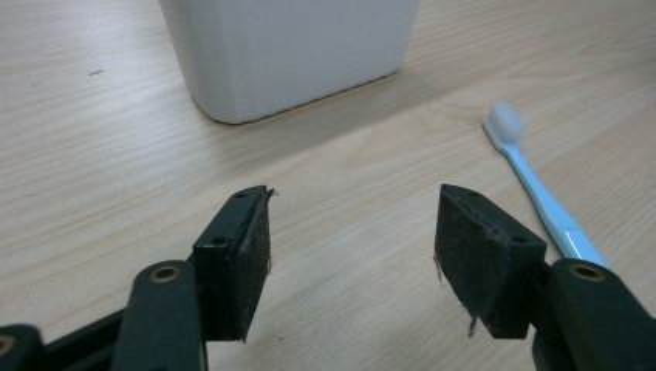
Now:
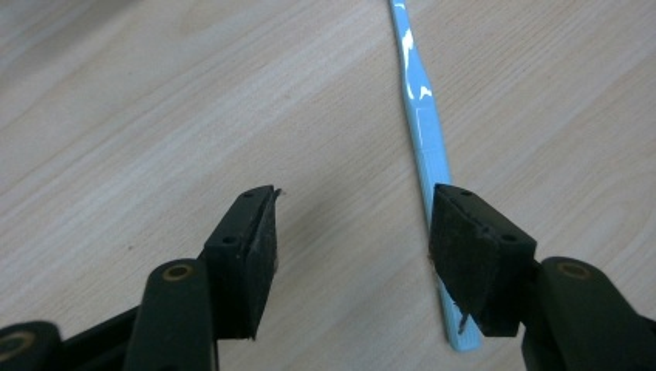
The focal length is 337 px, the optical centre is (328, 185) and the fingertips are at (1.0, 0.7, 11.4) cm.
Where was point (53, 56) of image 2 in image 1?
[247, 172]
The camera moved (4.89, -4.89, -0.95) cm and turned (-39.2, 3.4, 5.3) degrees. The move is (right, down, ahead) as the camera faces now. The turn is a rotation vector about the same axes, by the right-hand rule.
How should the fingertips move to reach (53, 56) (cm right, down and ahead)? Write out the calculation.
Same point in image 1: (247, 172)
Lens distortion: small
With the camera's turn undone = (247, 172) rotated by (39.2, -3.4, -5.3) degrees = (180, -102)
Parallax in y = -102 - 56 = -158 px
Pixels from centre = -102 - 185 = -287 px
Depth = (focal length * move down - pixels from centre * move ahead) / parallax = (337 * (-4.89) - (-287) * (-0.95)) / (-158) = (-1647.93 - 272.65) / (-158) = -1920.58 / (-158) = 12.2 cm
Right of the camera = (x - centre x) * depth / focal length = (53 - 328) * 12.2 / 337 = -10.0 cm
Down from the camera = (y - centre y) * depth / focal length = (56 - 185) * 12.2 / 337 = -4.7 cm
Offset = (right, down, depth) - fingertips = (-10.0, -4.7, 12.2) - (1.0, 0.7, 11.4) = (-11.0, -5.4, 0.8) cm
Between the fingers? no
